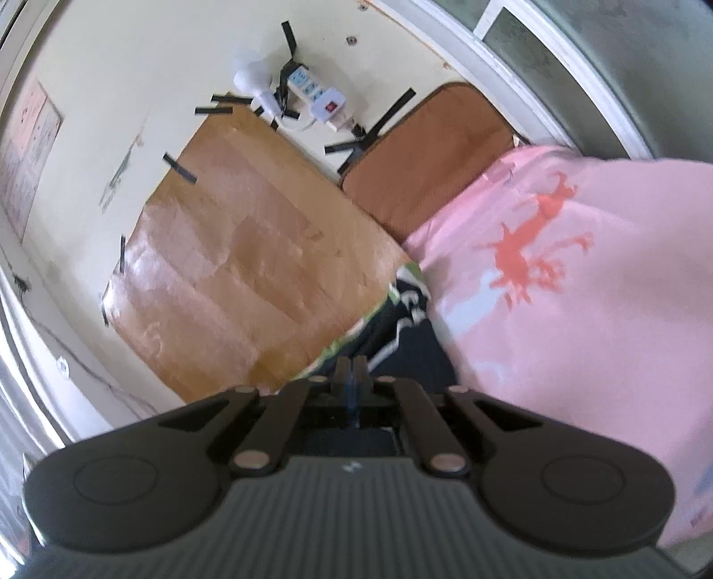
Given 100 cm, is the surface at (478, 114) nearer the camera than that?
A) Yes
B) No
A
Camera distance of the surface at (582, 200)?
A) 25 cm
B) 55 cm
A
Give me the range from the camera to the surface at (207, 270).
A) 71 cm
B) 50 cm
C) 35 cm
A
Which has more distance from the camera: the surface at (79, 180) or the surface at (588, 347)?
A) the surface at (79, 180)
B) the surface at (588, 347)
A
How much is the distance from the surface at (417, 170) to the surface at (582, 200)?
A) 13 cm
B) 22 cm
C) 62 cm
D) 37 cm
D
